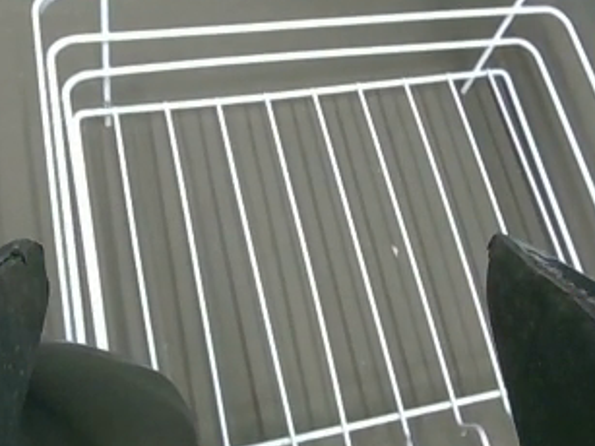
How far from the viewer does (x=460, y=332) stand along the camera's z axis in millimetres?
447

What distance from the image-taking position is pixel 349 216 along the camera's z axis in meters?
0.454

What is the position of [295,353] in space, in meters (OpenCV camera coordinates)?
(-0.002, 0.070, 0.417)

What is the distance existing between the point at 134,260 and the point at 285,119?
13.0 centimetres

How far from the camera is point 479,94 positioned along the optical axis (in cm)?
51.0

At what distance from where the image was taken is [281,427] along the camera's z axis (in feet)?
1.319

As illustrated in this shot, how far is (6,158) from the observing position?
1.357 feet

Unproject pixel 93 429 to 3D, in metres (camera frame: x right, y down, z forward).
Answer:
(-0.059, 0.059, 0.221)

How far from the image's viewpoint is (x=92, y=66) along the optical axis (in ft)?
1.462

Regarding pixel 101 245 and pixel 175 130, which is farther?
pixel 175 130

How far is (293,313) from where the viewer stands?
16.74 inches

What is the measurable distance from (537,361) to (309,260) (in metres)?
0.315

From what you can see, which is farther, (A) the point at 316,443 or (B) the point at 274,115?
(B) the point at 274,115

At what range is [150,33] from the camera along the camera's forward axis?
0.404m

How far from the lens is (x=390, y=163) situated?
1.555ft

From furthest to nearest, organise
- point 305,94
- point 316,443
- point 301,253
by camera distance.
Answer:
point 305,94
point 301,253
point 316,443

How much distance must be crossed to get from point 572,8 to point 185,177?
0.324 meters

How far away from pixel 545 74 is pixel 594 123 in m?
0.047

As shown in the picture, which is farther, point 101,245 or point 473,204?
point 473,204

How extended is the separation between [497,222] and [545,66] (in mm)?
131

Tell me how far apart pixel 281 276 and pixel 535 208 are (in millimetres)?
175

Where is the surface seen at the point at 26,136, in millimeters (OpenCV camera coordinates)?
(-154, -49, 421)

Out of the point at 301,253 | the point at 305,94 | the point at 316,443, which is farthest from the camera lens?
the point at 305,94
